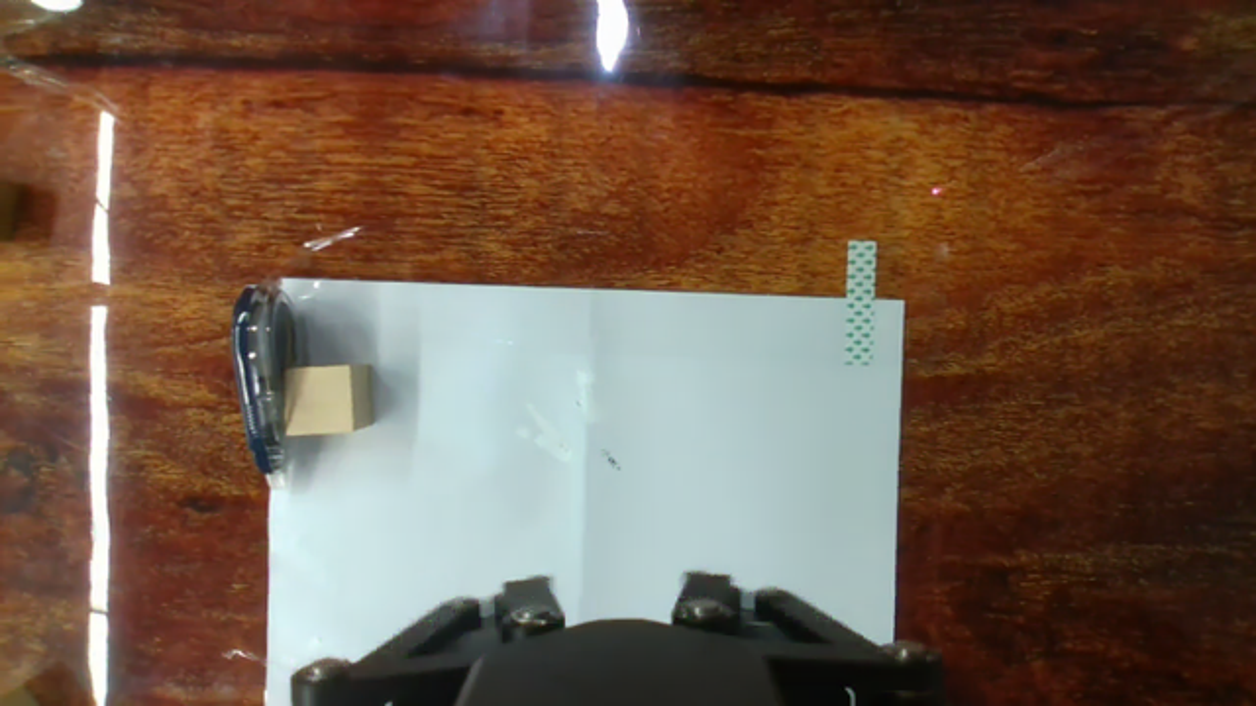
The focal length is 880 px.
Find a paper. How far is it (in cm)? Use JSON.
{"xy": [625, 440], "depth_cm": 41.8}
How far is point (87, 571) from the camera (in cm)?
41.9
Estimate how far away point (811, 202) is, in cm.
41.8
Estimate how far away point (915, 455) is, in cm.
41.7
